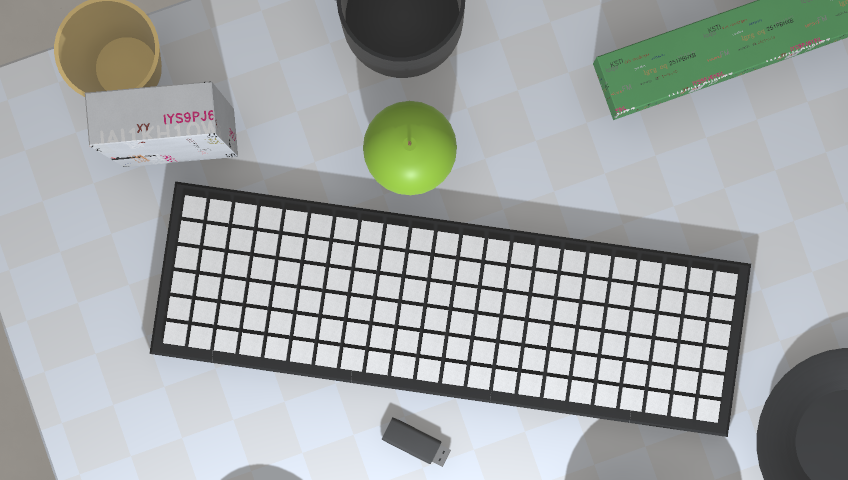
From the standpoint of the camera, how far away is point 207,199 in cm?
163.9

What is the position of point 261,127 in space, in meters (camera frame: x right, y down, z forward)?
(-0.122, -0.085, 1.656)

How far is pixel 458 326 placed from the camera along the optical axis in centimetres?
163.1

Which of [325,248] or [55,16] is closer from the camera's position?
[325,248]

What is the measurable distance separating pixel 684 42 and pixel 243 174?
34.3 cm

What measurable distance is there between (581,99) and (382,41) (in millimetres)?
156

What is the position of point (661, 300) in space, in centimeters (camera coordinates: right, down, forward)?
(17.6, 4.5, 163.1)

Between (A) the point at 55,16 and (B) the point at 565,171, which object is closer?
(B) the point at 565,171

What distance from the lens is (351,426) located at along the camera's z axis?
1.644 meters

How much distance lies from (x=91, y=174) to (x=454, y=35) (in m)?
0.299

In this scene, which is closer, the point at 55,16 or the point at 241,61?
the point at 241,61

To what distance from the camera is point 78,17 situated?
1566mm

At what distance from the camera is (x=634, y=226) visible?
165.1 centimetres

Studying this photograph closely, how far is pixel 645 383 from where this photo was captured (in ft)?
5.352

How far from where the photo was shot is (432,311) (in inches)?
64.23

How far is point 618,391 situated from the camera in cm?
163.1

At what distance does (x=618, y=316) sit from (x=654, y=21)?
0.739ft

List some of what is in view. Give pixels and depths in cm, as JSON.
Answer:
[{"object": "keyboard", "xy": [451, 309], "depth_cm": 163.4}, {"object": "plug", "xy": [415, 442], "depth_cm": 163.4}]
